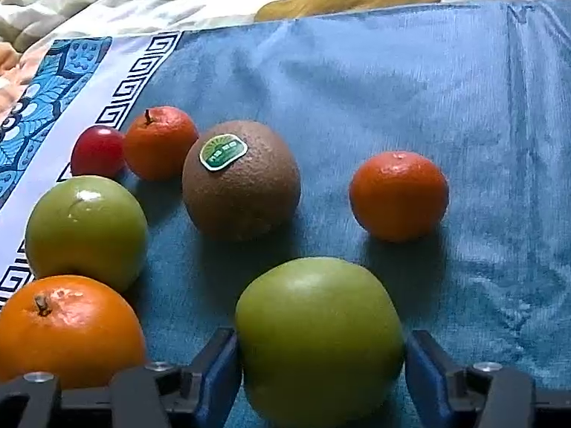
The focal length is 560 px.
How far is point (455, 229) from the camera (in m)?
0.21
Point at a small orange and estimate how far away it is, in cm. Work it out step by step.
Location: (395, 191)
Edge pixels: (349, 196), (448, 196)
Apparent size = 448 - 349 = 99 px
Actual size ≈ 3.7 cm
Depth = focal length · actual size / apparent size = 560 · 3.7 / 99 = 20.9 cm
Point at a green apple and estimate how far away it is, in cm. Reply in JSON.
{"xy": [317, 322], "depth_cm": 13.2}
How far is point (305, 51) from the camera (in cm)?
32.2
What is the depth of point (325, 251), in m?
0.23
